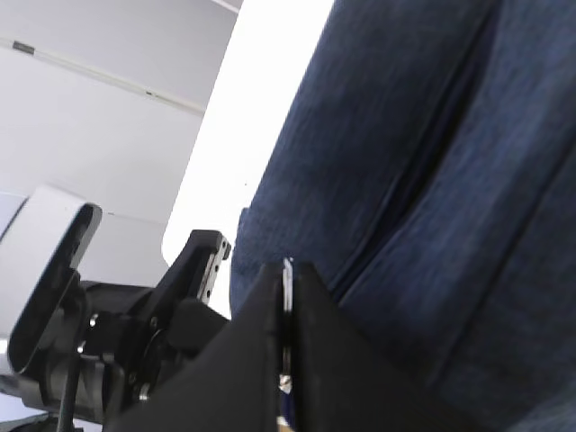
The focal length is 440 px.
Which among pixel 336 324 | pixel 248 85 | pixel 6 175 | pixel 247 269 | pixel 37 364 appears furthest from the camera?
pixel 6 175

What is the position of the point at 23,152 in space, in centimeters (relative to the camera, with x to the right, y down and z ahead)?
(-72.3, -12.7, 120.9)

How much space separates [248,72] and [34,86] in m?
0.829

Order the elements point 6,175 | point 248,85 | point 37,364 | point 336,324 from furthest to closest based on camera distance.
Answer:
1. point 6,175
2. point 248,85
3. point 37,364
4. point 336,324

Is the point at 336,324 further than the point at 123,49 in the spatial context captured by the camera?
No

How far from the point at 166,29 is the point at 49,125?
1.487 feet

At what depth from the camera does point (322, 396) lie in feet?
0.208

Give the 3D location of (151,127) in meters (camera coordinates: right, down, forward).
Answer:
(-0.429, -0.223, 1.370)

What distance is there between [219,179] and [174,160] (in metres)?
0.809

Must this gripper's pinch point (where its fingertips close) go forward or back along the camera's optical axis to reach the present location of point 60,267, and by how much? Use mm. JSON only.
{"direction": "forward", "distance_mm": 86}

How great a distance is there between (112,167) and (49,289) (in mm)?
1218

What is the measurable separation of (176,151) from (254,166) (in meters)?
0.906

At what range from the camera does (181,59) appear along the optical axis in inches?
55.46

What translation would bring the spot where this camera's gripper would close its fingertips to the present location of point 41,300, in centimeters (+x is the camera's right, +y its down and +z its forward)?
(-11.0, 2.0, 7.8)

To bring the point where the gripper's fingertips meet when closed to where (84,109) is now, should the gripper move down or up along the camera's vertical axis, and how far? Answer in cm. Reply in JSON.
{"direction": "up", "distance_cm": 28.3}

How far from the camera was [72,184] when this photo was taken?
4.222 ft

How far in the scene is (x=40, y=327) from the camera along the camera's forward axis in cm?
20.2

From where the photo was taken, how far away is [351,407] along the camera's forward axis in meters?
0.060

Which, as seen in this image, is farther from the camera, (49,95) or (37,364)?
(49,95)

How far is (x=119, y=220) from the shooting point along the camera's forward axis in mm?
1371

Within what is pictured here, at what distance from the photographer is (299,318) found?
0.305ft

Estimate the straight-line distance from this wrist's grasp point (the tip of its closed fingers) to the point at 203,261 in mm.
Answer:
145

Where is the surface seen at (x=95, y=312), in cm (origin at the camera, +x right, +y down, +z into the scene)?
(-10.0, 5.8, 22.9)

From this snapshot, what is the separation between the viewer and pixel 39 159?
1232 mm

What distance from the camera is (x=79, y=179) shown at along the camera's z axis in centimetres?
129.4

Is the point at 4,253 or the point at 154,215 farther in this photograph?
the point at 154,215

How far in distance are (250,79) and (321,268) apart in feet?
1.808
